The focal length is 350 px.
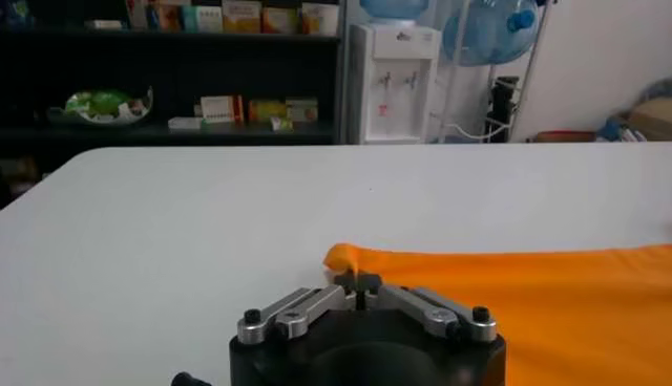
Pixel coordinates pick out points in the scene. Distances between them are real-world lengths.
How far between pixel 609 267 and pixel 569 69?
196.9cm

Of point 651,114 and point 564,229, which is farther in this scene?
point 651,114

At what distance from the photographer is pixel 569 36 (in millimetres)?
1703

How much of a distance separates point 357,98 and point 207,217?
3.945 ft

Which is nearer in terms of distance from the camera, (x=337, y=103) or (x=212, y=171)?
(x=212, y=171)

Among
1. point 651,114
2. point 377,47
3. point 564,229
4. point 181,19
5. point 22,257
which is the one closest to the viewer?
point 22,257

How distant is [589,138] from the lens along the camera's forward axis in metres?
1.939

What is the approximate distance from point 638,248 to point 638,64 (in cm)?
218.9

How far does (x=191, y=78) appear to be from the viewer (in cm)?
155.2

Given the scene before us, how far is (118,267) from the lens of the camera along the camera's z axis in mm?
250

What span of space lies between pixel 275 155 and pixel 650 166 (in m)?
0.472

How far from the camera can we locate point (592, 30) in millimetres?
1703

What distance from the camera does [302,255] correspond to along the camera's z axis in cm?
26.8

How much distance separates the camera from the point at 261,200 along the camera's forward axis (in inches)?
13.23

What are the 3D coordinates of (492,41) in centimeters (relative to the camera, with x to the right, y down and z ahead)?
(58.7, -58.8, 128.8)

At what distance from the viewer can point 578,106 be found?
190.5 centimetres

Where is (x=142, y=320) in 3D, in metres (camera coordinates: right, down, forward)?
(-0.119, 0.075, 0.210)

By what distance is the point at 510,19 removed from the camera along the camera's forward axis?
3.982 ft

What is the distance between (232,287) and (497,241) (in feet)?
0.702

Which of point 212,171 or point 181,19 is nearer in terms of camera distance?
point 212,171

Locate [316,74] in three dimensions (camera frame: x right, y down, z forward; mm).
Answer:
(-92, -574, 1609)

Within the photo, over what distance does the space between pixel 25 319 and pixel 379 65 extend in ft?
4.169

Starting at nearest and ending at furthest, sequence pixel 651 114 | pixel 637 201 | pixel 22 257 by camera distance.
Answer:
pixel 22 257, pixel 637 201, pixel 651 114
